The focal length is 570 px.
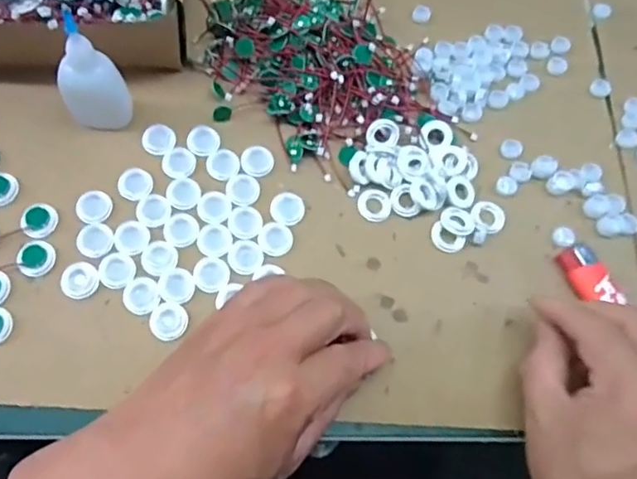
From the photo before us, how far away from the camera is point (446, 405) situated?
14.34 inches

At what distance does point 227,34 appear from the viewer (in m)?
0.412

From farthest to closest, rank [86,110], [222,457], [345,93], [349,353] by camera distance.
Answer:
1. [345,93]
2. [86,110]
3. [349,353]
4. [222,457]

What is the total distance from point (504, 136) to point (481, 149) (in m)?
0.021

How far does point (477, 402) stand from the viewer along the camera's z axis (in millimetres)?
367

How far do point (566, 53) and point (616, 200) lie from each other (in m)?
0.128

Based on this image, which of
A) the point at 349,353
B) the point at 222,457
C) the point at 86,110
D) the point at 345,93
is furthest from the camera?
the point at 345,93

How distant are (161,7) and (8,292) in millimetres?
215

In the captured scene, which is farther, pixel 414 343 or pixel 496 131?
pixel 496 131

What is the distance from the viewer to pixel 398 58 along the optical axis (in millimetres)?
431

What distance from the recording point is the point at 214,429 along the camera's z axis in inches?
11.14

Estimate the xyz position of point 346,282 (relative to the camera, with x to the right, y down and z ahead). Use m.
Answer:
(0.018, 0.027, 0.379)

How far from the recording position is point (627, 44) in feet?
1.574

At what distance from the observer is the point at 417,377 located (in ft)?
1.207

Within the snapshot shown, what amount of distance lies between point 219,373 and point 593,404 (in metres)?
0.191

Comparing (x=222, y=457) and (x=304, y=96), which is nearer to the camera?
(x=222, y=457)

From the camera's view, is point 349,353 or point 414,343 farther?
point 414,343

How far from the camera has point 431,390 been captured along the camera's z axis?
36.6 cm

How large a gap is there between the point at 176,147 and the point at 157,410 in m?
0.180

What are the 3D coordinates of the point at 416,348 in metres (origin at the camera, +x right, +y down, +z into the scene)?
(0.061, 0.068, 0.374)

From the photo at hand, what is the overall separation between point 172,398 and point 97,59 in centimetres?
20.5

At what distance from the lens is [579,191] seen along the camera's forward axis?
0.420 metres

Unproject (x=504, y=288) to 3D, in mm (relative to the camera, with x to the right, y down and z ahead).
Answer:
(123, 32, 394)
